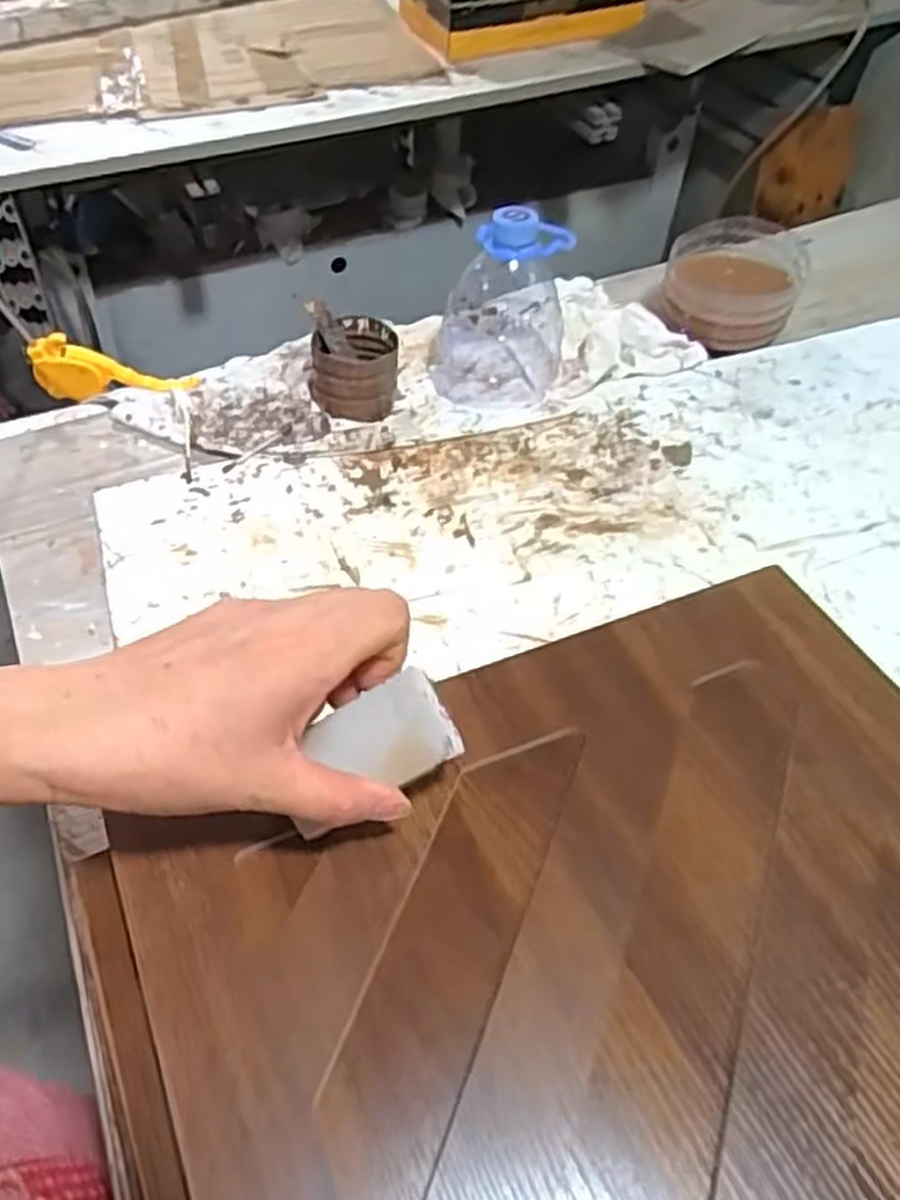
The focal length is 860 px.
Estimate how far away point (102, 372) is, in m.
0.676
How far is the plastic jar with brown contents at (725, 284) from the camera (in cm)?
69.7
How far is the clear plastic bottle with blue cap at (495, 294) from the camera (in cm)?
63.1
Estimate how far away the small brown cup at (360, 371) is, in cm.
64.1
